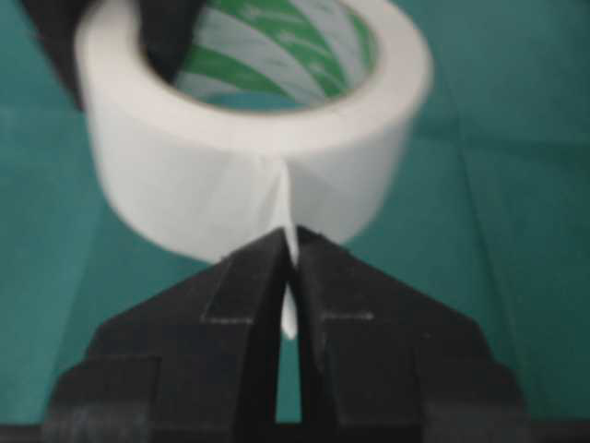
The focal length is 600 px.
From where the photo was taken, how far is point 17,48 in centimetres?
54.1

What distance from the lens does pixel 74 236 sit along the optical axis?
1.312 ft

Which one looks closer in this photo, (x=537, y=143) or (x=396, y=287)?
(x=396, y=287)

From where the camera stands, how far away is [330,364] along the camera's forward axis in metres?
0.08

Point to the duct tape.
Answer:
(250, 176)

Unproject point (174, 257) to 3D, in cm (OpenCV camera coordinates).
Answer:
(-7.6, 1.8, 39.1)

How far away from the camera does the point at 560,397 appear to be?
1.048ft

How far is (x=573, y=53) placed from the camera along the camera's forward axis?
0.59 metres

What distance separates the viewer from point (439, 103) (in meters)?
0.52

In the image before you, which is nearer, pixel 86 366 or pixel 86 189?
pixel 86 366

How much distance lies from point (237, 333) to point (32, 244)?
0.35 m

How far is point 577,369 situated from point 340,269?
269 millimetres

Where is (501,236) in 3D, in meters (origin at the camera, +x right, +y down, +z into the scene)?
(0.140, 0.004, 0.401)

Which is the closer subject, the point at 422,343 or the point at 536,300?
the point at 422,343

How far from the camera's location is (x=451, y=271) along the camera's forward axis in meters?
0.38

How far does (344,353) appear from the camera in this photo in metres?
0.08

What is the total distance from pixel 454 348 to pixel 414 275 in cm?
30.5
